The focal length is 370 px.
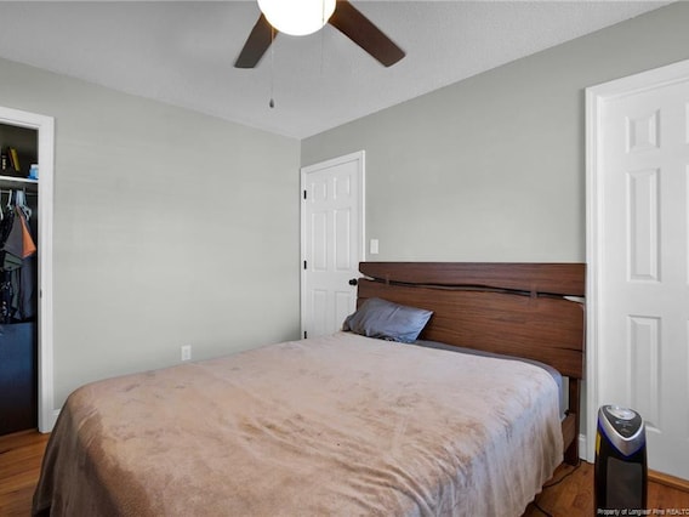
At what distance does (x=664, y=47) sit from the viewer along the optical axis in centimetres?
191

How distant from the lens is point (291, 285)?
392cm

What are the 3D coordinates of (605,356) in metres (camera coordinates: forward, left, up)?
(2.12, -1.49, -0.56)

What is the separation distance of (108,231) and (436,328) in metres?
2.56

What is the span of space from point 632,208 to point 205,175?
3.12 meters

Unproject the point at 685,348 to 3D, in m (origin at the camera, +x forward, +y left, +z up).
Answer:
(1.88, -1.73, -0.46)

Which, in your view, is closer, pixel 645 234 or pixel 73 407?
pixel 73 407

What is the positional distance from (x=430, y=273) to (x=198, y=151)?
2.25 metres

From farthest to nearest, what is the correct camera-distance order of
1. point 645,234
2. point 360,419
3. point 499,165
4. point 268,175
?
point 268,175, point 499,165, point 645,234, point 360,419

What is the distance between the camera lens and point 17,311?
2570mm

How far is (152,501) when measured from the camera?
861 mm

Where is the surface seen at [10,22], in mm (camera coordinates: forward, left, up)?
(2005, 1844, 1301)

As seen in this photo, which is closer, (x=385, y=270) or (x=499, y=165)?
(x=499, y=165)

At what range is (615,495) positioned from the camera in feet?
4.27

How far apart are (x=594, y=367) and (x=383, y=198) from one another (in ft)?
6.23

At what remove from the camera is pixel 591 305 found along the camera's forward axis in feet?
6.95

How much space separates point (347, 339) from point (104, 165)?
2.23 meters

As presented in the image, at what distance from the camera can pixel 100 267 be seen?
2.73 metres

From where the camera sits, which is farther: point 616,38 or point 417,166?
point 417,166

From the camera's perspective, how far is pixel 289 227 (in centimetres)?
390

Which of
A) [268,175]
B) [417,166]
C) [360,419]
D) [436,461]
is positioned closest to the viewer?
[436,461]

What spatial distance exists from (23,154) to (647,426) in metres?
4.69

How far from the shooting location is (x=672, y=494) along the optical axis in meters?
1.84
